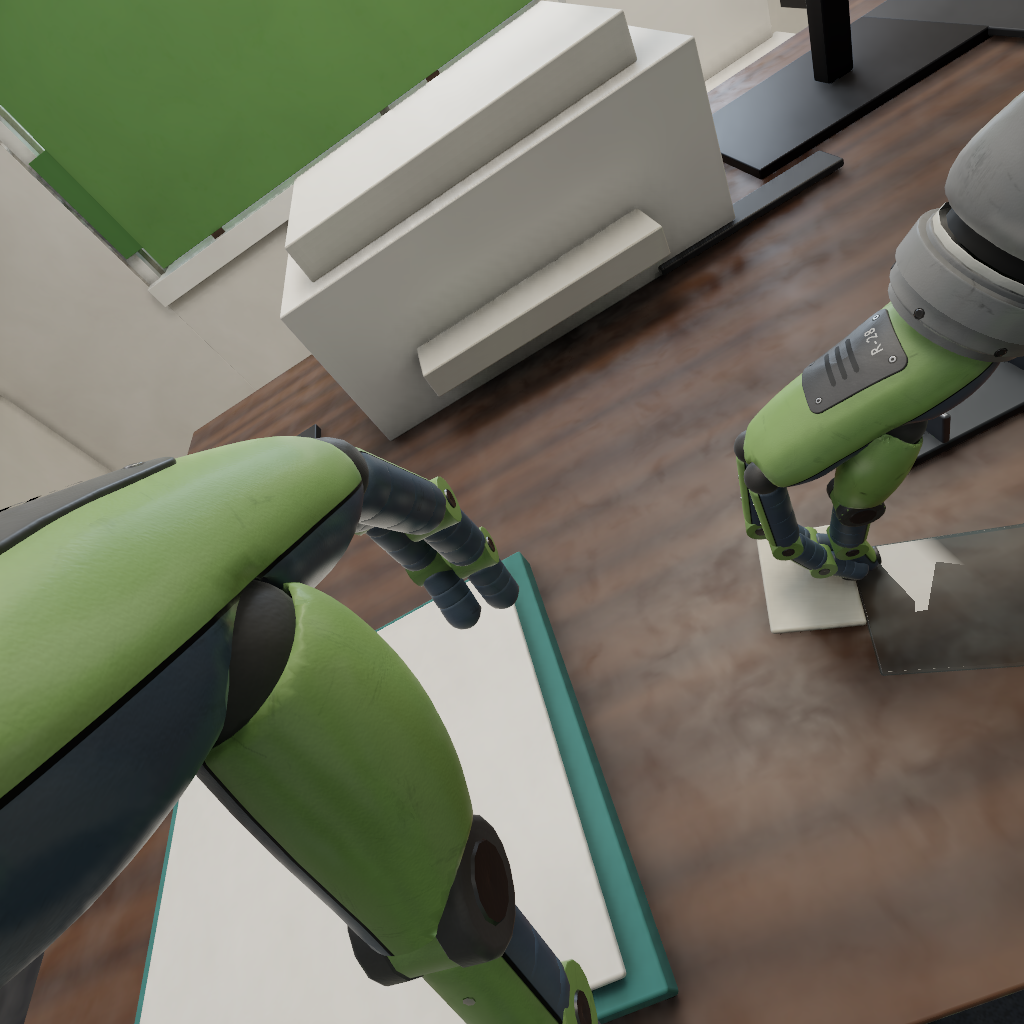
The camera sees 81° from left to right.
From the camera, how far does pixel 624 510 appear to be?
1.524ft

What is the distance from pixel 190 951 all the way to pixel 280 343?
2.48 meters

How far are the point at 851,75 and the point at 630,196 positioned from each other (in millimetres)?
345

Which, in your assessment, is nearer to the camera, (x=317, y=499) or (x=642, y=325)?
(x=317, y=499)

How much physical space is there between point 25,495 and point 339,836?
285.1 cm

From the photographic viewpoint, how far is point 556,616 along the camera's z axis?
43.5cm

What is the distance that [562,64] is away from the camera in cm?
51.5

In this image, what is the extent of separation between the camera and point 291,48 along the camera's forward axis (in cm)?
189.5

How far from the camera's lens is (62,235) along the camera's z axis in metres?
2.09

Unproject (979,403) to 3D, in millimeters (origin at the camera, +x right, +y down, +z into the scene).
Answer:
(292, -68, 371)

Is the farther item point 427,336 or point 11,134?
point 11,134

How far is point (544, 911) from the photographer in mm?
297

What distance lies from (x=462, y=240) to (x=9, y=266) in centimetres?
241.1

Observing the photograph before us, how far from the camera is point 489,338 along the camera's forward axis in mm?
570

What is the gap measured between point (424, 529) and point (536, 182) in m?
0.48

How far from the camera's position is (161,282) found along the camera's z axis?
2230mm

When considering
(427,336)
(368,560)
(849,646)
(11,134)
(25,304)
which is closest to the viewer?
(849,646)

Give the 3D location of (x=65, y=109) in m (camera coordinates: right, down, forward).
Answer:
(-1.404, -1.266, 1.866)

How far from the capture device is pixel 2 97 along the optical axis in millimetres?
1816

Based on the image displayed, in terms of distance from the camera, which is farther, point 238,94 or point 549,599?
point 238,94

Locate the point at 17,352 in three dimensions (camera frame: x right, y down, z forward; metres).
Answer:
(-1.918, -0.619, 2.302)

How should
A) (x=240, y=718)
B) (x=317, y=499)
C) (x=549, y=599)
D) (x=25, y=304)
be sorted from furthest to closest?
(x=25, y=304)
(x=549, y=599)
(x=317, y=499)
(x=240, y=718)

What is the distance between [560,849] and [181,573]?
0.30 m
